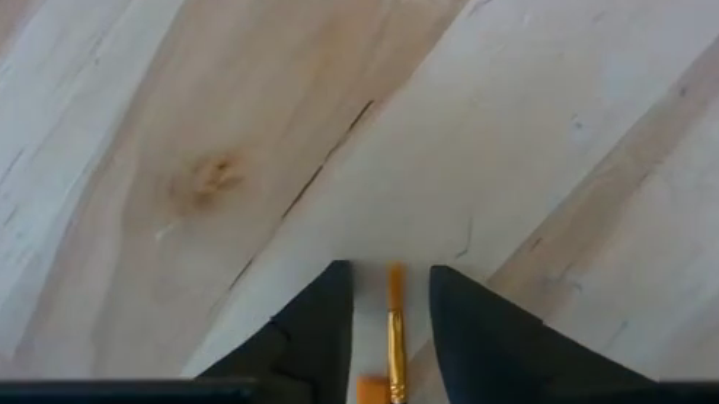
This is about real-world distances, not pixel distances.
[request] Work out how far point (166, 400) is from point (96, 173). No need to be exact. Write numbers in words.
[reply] three inches
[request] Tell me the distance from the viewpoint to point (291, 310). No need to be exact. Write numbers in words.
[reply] three inches
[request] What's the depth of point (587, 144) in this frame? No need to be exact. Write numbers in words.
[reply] four inches
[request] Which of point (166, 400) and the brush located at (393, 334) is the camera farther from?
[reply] the brush located at (393, 334)
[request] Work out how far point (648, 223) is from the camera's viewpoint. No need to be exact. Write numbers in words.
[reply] four inches
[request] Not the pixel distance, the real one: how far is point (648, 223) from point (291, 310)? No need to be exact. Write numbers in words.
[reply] three inches
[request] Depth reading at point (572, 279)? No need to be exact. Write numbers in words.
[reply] four inches
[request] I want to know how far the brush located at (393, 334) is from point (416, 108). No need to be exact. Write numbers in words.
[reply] two inches
